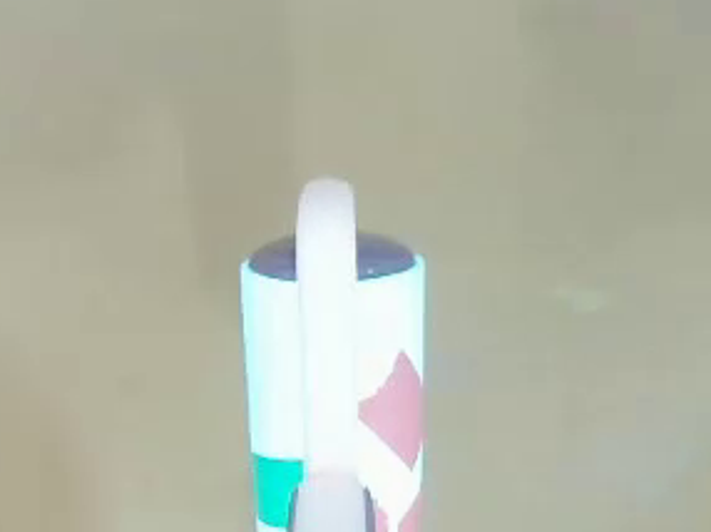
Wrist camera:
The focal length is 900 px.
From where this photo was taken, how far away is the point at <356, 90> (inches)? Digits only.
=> 15.4
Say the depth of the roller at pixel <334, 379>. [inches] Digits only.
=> 6.1
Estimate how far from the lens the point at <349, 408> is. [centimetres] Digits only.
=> 15.4
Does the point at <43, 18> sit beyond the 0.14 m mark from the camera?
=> yes
